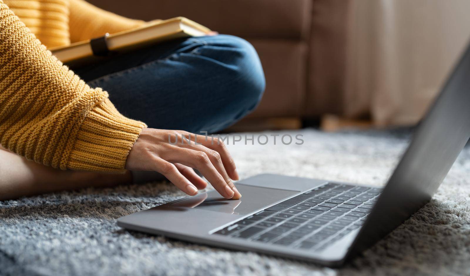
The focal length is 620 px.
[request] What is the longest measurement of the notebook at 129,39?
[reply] about 248 mm
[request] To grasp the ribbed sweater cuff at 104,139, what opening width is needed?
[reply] about 95 mm
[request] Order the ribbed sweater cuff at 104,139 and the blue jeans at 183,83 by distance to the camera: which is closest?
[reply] the ribbed sweater cuff
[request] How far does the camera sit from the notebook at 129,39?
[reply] about 988 mm
